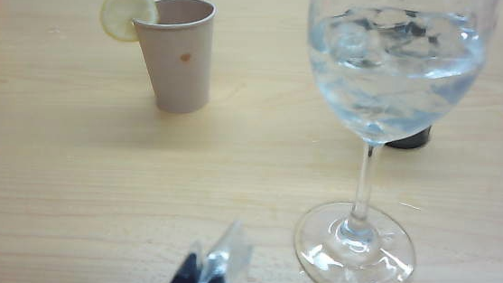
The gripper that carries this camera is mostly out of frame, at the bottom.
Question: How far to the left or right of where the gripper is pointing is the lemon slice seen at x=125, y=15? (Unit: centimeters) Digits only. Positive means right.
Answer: -9.2

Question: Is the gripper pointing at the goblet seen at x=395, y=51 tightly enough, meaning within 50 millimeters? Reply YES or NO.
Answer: NO

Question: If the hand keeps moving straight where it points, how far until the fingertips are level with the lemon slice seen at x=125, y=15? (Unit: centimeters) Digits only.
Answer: 27.9

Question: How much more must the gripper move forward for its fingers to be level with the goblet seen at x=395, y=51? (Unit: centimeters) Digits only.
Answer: 8.8

